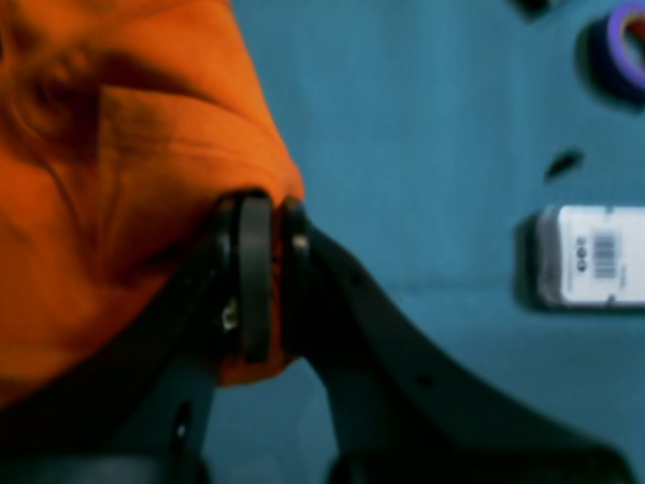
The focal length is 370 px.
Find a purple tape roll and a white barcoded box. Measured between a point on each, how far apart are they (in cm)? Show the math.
Purple tape roll: at (637, 50), depth ~ 18.9 cm
White barcoded box: at (620, 255), depth ~ 17.1 cm
Offset across the image ~ 11.0 cm
Depth offset = 18.9 - 17.1 = 1.8 cm
Distance = sqrt(offset across the image**2 + depth offset**2) = sqrt(11.0**2 + 1.8**2) = 11.1 cm
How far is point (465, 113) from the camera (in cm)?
19.0
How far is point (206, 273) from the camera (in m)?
0.08
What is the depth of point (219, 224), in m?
0.10
